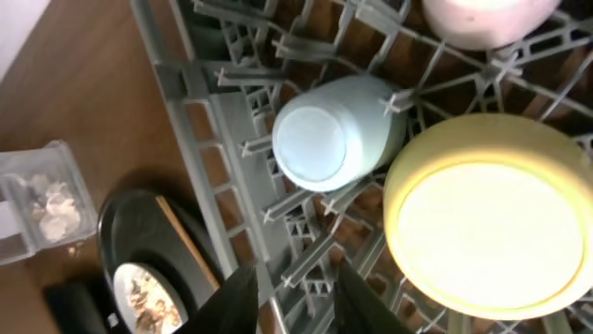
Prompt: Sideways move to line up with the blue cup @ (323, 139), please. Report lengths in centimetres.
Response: Roughly 1.6 cm to the right.

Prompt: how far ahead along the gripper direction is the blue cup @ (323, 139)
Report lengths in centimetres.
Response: 8.6 cm from the fingertips.

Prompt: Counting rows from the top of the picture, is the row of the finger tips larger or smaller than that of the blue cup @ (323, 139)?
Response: The row number is larger for the finger tips.

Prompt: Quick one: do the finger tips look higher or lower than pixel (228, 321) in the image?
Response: In the image, the finger tips appear higher than pixel (228, 321).

